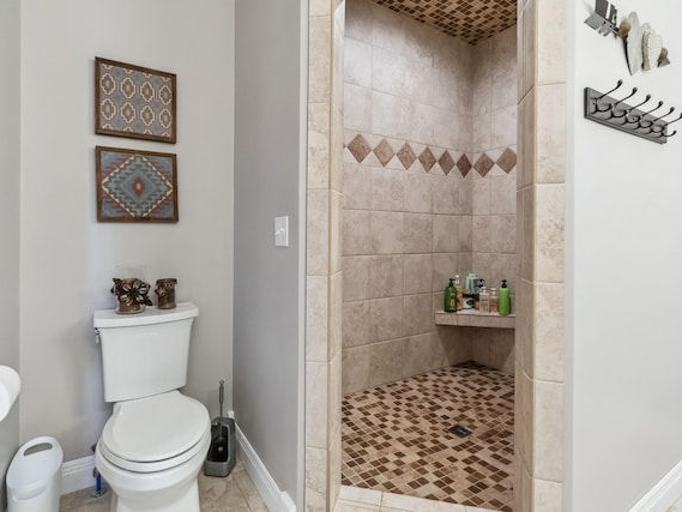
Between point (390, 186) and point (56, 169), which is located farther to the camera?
point (390, 186)

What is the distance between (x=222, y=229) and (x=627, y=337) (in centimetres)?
193

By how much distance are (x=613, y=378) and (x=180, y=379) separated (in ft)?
6.01

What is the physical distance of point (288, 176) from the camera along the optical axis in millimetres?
1486

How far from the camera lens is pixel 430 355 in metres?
3.14

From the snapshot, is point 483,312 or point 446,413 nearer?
point 446,413

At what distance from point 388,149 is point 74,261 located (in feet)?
7.00

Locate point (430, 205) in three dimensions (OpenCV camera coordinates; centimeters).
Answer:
(74, -42, 308)

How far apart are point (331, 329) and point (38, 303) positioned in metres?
1.38

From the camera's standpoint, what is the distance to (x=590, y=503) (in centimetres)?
124

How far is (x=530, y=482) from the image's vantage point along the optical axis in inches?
47.5

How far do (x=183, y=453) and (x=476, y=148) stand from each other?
3.11m

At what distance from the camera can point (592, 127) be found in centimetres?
121

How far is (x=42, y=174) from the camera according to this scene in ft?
5.51

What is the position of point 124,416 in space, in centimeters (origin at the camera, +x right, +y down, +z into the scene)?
(-92, 68, 156)

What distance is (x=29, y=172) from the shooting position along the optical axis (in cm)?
165

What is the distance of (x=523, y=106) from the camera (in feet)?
4.13

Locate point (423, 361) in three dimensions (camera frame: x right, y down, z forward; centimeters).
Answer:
(68, 87, 310)

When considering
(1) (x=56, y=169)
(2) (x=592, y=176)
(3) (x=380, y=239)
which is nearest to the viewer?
(2) (x=592, y=176)

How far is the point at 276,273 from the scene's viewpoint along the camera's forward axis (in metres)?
1.60

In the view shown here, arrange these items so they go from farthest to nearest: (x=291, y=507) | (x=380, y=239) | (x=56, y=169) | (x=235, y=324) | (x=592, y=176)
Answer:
1. (x=380, y=239)
2. (x=235, y=324)
3. (x=56, y=169)
4. (x=291, y=507)
5. (x=592, y=176)

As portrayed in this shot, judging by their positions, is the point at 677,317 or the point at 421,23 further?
the point at 421,23

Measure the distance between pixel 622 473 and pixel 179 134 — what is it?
2.46 meters
